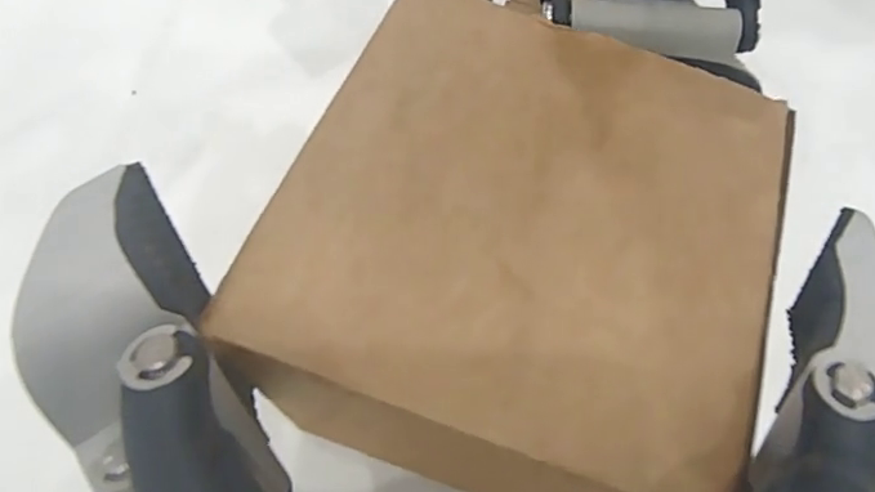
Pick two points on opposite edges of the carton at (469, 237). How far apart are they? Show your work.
True span: about 8.2 cm
Edges: (291, 170), (760, 348)
Apparent span = sqrt((760 - 291)^2 + (348 - 170)^2) = 502 px
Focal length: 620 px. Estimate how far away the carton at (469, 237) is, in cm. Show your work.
Distance from the camera = focal length * true span / apparent span = 620 * 8.2 / 502 = 10.1 cm
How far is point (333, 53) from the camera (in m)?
0.21
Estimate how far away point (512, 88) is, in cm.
11.6
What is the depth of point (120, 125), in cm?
19.3
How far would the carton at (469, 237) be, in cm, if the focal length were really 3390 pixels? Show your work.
Distance from the camera = focal length * true span / apparent span = 3390 * 8.2 / 502 = 55.4 cm
